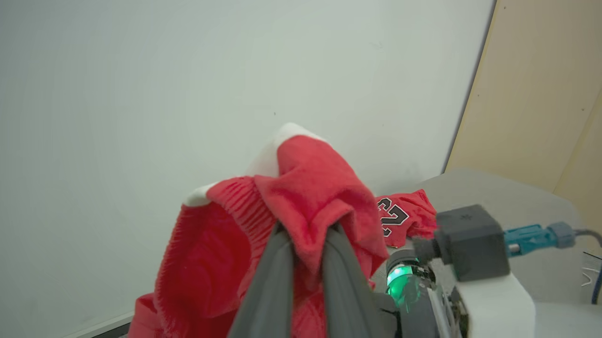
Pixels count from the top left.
[request] In this picture, how far from the camera is the surface at x=531, y=37?
(A) 42.1 inches
(B) 21.3 inches
[reply] (A)
[request] How far apart are the jersey located at x=405, y=215 and the surface at x=402, y=88 in real space, point to point?
(A) 133.0 inches
(B) 13.0 inches
(C) 28.2 inches
(D) 61.2 inches
[reply] (C)
[request] How far off is the jersey located at x=405, y=215 from whoever took this picture?
(A) 74.7 inches
(B) 141.9 inches
(C) 39.3 inches
(D) 20.7 inches
[reply] (D)
[request] Depth reading at the surface at x=155, y=94?
(A) 131.3 inches
(B) 36.3 inches
(C) 19.1 inches
(D) 69.0 inches
[reply] (C)
[request] What's the z-distance of the surface at x=201, y=132 from the camera?
(A) 39.8 inches
(B) 126.1 inches
(C) 70.9 inches
(D) 22.4 inches
[reply] (D)
[request] Work out how far the surface at x=357, y=143 is from the camera's viewpoint.
(A) 162.6 inches
(B) 78.2 inches
(C) 37.6 inches
[reply] (C)
[request] Say the depth of the surface at x=402, y=88.
(A) 64.3 inches
(B) 24.5 inches
(C) 39.7 inches
(D) 15.1 inches
[reply] (C)
[request] Which is nearer to us in this shot, the surface at x=67, y=272 or the surface at x=501, y=21?
(A) the surface at x=67, y=272
(B) the surface at x=501, y=21
[reply] (A)
